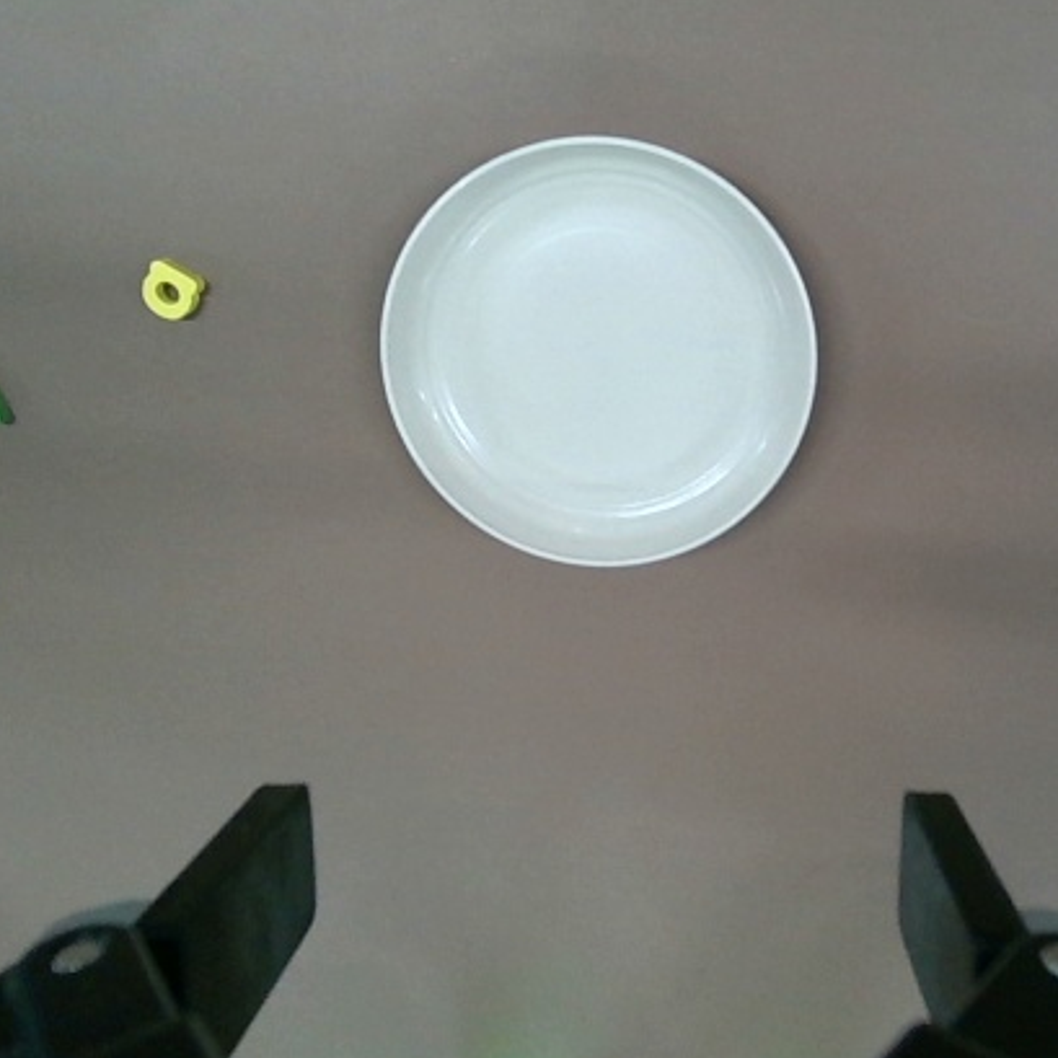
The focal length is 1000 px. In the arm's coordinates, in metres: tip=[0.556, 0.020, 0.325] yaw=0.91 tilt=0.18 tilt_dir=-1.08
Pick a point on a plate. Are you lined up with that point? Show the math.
Plate: at (604, 355)
Spot straight below the gripper: (700, 386)
Gap right in the picture ≈ -0.046 m
Gap up in the picture ≈ 0.015 m
Picture right, in the arm's axes = (cos(yaw), sin(yaw)) = (cos(0.91), sin(0.91)) = (0.614, 0.790)
Picture up, in the arm's axes = (-sin(yaw), cos(yaw)) = (-0.790, 0.614)
Move = gap right × picture right + gap up × picture up = -0.046 × (0.614, 0.790) + 0.015 × (-0.790, 0.614) = (-0.040, -0.027) m
Goal = tip + move = (0.556, 0.020) + (-0.040, -0.027) = (0.516, -0.007) m
Length of the move = √((-0.040)² + (-0.027)²) = 0.048 m
Lined up (within 0.02 m)? 0.048 ≥ 0.02, so no
